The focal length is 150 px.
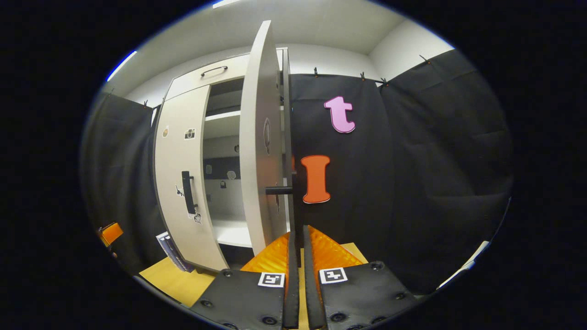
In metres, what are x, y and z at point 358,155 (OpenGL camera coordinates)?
(0.163, 0.038, -0.346)

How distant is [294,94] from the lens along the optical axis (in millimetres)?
357

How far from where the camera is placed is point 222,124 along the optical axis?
0.186 m

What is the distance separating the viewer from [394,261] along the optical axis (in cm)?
27.4

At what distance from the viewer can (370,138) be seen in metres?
0.341

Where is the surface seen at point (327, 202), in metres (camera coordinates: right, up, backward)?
(0.082, -0.098, -0.355)

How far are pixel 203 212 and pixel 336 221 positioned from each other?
12.43 inches

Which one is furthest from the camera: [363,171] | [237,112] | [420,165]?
[363,171]

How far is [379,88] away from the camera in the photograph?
33.6 centimetres

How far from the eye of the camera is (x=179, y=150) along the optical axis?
0.504 ft

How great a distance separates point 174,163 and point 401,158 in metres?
0.468

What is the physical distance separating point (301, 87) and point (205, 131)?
0.293m

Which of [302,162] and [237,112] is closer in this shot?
[237,112]

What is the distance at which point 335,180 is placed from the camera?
0.354 meters

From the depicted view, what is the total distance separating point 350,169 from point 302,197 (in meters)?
0.143

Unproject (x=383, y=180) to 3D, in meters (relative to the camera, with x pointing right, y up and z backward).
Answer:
(0.234, -0.035, -0.337)

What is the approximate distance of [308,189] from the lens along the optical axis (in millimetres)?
355

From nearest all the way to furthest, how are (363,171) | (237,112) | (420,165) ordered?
(237,112)
(420,165)
(363,171)

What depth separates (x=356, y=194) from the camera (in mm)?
348

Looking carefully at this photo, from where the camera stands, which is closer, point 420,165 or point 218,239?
point 218,239

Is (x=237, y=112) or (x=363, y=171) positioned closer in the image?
(x=237, y=112)

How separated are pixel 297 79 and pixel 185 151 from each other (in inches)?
14.66

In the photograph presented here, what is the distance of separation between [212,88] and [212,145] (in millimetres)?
149
